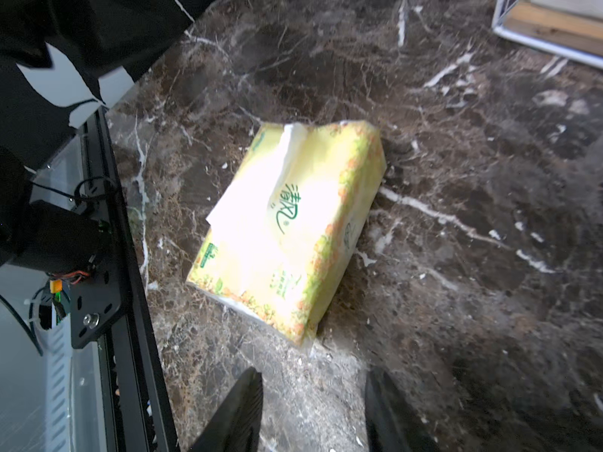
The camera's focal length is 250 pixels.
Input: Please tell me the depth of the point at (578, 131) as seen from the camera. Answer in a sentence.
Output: The distance from the camera to the point at (578, 131) is 14.4 cm.
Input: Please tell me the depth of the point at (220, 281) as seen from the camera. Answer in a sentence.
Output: The distance from the camera to the point at (220, 281) is 15.2 cm.
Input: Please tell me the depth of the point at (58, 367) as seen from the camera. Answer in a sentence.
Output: The distance from the camera to the point at (58, 367) is 25.8 cm.
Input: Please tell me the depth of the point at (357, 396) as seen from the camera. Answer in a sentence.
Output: The distance from the camera to the point at (357, 396) is 14.3 cm.
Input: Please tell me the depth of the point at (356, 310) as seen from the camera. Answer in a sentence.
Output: The distance from the camera to the point at (356, 310) is 16.0 cm.
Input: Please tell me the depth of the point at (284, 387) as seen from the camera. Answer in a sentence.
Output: The distance from the camera to the point at (284, 387) is 16.2 cm.
